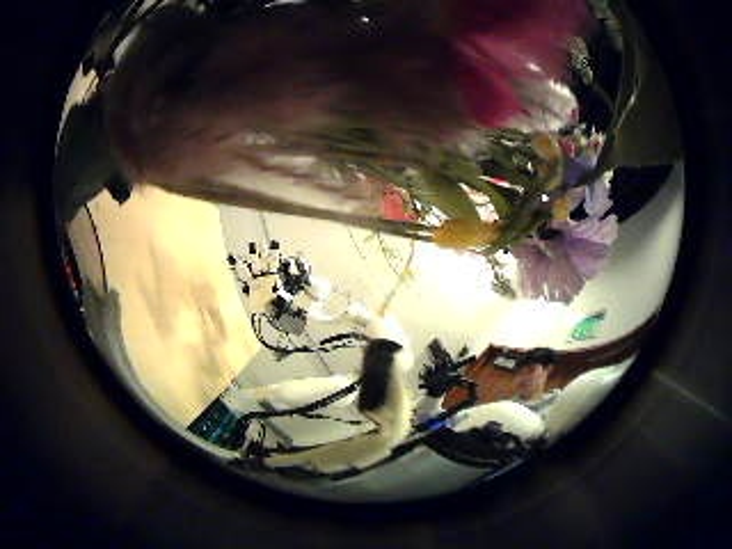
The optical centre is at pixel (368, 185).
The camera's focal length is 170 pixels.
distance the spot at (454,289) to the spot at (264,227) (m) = 1.71
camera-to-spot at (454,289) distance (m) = 1.32
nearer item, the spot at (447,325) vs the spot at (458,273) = spot at (447,325)
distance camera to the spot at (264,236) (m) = 1.19
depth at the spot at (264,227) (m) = 1.22
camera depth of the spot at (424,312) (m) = 1.18
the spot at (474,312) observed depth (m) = 1.24
